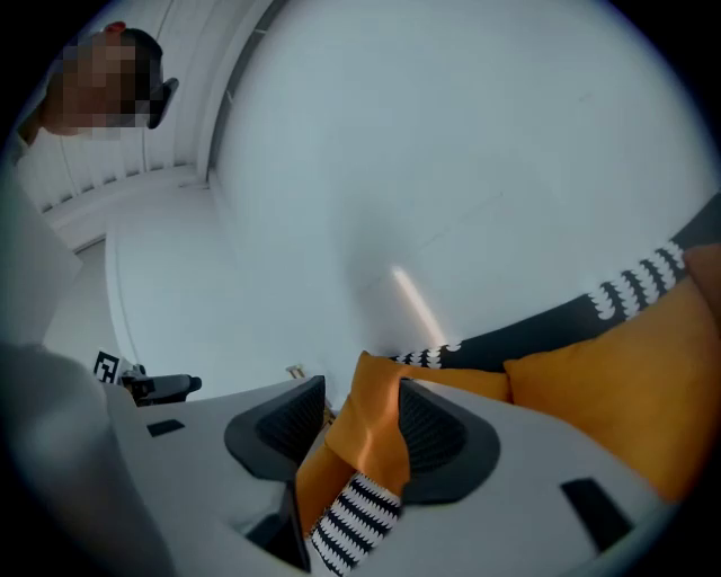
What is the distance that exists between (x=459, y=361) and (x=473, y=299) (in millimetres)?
179

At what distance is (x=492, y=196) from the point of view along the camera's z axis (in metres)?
0.305

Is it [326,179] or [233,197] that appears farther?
[233,197]

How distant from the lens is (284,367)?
109.4cm

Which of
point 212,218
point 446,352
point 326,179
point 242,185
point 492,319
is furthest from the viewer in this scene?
point 212,218

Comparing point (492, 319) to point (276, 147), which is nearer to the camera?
point (492, 319)

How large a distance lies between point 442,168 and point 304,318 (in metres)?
0.927

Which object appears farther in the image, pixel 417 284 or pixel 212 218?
pixel 212 218

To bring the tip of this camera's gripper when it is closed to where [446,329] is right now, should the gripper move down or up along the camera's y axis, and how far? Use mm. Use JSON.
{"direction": "down", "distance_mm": 65}

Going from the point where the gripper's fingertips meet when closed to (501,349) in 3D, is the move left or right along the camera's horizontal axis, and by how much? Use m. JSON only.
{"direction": "right", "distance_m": 0.361}

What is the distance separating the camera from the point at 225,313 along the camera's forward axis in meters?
1.001

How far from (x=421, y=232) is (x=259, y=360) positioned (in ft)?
3.988

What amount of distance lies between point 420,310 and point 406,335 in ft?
0.389

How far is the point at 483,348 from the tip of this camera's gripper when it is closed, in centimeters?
44.1

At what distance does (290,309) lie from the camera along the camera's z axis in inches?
39.97

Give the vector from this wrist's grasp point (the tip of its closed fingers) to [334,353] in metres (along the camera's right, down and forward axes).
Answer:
(-0.143, 0.291, 0.799)

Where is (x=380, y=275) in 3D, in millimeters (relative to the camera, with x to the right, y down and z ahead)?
(65, -53, 569)

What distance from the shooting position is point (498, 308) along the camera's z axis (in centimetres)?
37.5

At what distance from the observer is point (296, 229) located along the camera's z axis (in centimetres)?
73.9

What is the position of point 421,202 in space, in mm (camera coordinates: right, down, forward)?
(163, -238, 411)

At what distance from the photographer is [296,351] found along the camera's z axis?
1.163 metres

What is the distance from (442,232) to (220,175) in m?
1.927

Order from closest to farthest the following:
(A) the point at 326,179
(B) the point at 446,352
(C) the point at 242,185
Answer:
(B) the point at 446,352
(A) the point at 326,179
(C) the point at 242,185

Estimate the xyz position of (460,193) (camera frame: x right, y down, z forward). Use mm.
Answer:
(242, -240, 348)

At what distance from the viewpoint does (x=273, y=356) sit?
1085 mm

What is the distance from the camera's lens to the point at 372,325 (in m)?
0.665

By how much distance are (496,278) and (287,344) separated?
128.5 cm
